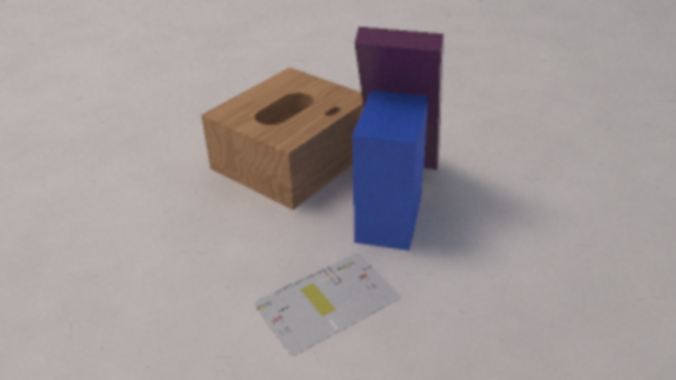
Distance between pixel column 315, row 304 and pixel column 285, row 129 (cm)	14.8 cm
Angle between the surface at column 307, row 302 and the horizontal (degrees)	0°
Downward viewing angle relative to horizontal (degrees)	37°
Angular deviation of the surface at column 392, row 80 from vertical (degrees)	24°
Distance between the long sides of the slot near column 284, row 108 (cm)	2.9 cm
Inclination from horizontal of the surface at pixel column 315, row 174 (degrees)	90°
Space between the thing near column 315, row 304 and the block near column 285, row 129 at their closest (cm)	7.1 cm
